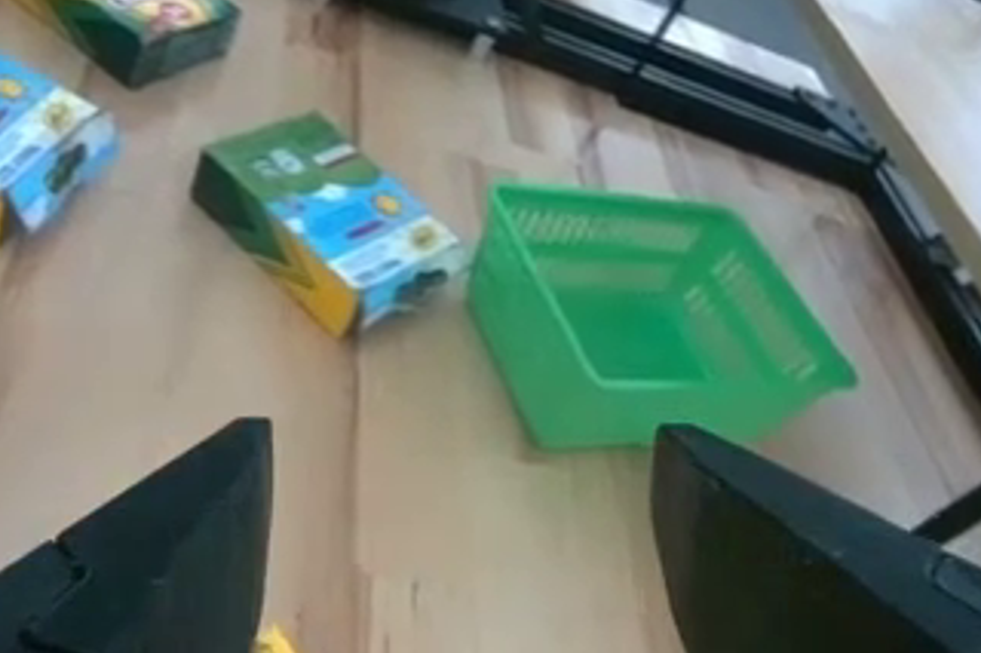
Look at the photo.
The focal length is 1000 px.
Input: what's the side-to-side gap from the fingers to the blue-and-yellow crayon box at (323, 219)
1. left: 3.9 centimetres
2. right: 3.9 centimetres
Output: 1
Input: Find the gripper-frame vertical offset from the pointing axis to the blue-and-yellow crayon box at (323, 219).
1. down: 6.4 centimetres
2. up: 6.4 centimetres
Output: 1
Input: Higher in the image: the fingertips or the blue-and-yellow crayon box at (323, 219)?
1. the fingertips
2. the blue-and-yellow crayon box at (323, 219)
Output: 2
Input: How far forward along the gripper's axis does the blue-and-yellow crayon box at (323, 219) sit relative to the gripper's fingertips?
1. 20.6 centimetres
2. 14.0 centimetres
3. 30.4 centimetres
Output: 3
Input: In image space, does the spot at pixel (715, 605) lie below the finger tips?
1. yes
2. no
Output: 1
